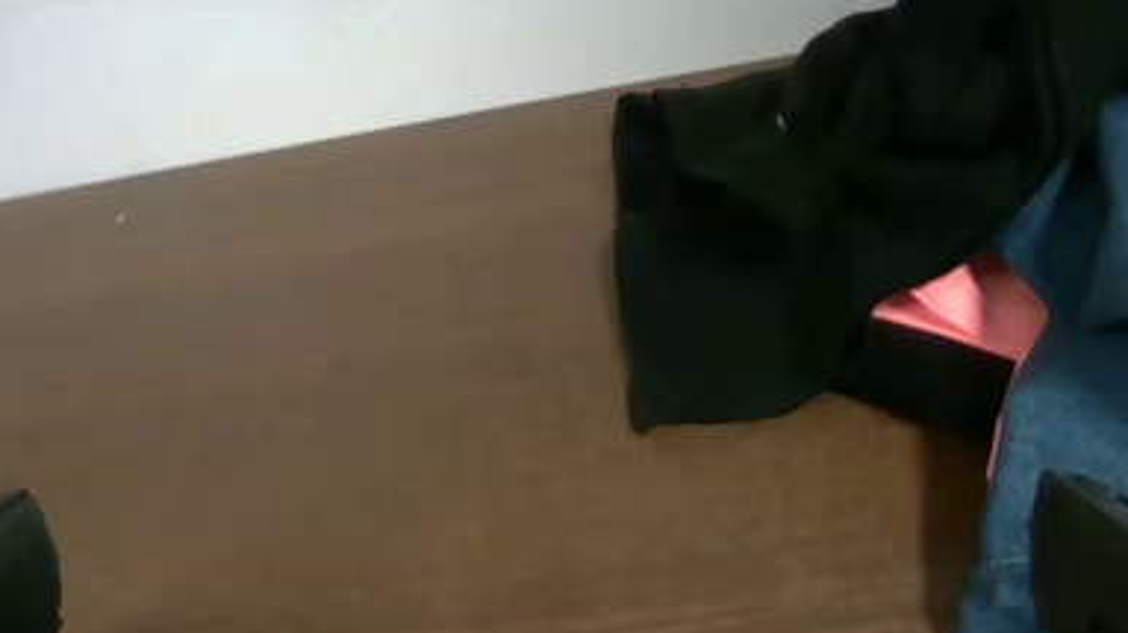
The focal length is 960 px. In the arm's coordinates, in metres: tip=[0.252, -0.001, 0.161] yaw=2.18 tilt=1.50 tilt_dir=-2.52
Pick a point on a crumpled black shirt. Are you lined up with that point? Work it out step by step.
Crumpled black shirt: at (899, 166)
Spot straight below the gripper: below the picture
Offset right in the picture ≈ 0.119 m
Offset up in the picture ≈ 0.230 m
Picture right, in the arm's axes = (cos(yaw), sin(yaw)) = (cos(2.18), sin(2.18)) = (-0.572, 0.820)
Picture up, in the arm's axes = (-sin(yaw), cos(yaw)) = (-0.820, -0.572)
Move = offset right × picture right + offset up × picture up = 0.119 × (-0.572, 0.820) + 0.230 × (-0.820, -0.572) = (-0.257, -0.034) m
Target = tip + move = (0.252, -0.001) + (-0.257, -0.034) = (-0.005, -0.035) m
Length of the move = √((-0.257)² + (-0.034)²) = 0.259 m
Lined up (within 0.02 m)? 0.259 ≥ 0.02, so no
